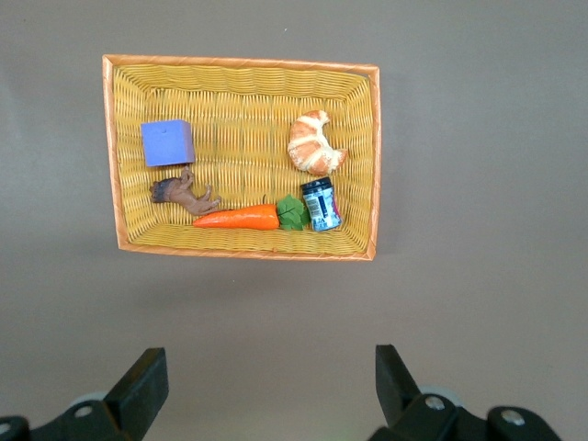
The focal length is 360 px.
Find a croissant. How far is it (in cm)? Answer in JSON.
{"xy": [310, 153], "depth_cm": 53.2}
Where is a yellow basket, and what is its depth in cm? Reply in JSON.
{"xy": [240, 103], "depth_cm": 56.2}
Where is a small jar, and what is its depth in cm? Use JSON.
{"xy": [317, 192], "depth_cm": 54.4}
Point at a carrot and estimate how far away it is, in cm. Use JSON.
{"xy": [255, 216], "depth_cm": 56.0}
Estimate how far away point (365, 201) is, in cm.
54.9
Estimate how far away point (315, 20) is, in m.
0.549
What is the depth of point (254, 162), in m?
0.578
